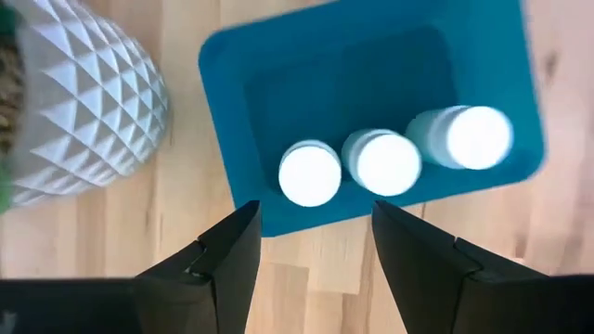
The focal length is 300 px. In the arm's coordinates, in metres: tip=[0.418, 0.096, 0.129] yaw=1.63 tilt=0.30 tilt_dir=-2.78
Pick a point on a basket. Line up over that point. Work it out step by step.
Basket: at (372, 83)
Spot straight below the gripper: (324, 188)
Gap right in the picture ≈ 0.037 m
Gap up in the picture ≈ 0.072 m
Picture right, in the arm's axes = (cos(yaw), sin(yaw)) = (cos(1.63), sin(1.63)) = (-0.059, 0.998)
Picture up, in the arm's axes = (-sin(yaw), cos(yaw)) = (-0.998, -0.059)
Move = gap right × picture right + gap up × picture up = 0.037 × (-0.059, 0.998) + 0.072 × (-0.998, -0.059) = (-0.074, 0.033) m
Goal = tip + move = (0.418, 0.096) + (-0.074, 0.033) = (0.344, 0.129) m
Length of the move = √((-0.074)² + 0.033²) = 0.081 m
Lined up before the move (within 0.02 m)? 0.081 ≥ 0.02, so no
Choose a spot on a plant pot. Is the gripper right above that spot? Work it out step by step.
Plant pot: at (83, 102)
Spot straight below the gripper: (324, 188)
Gap right in the picture ≈ -0.117 m
Gap up in the picture ≈ 0.046 m
Picture right, in the arm's axes = (cos(yaw), sin(yaw)) = (cos(1.63), sin(1.63)) = (-0.059, 0.998)
Picture up, in the arm's axes = (-sin(yaw), cos(yaw)) = (-0.998, -0.059)
Move = gap right × picture right + gap up × picture up = -0.117 × (-0.059, 0.998) + 0.046 × (-0.998, -0.059) = (-0.039, -0.119) m
Goal = tip + move = (0.418, 0.096) + (-0.039, -0.119) = (0.379, -0.023) m
Length of the move = √((-0.039)² + (-0.119)²) = 0.125 m
Lined up (within 0.02 m)? 0.125 ≥ 0.02, so no
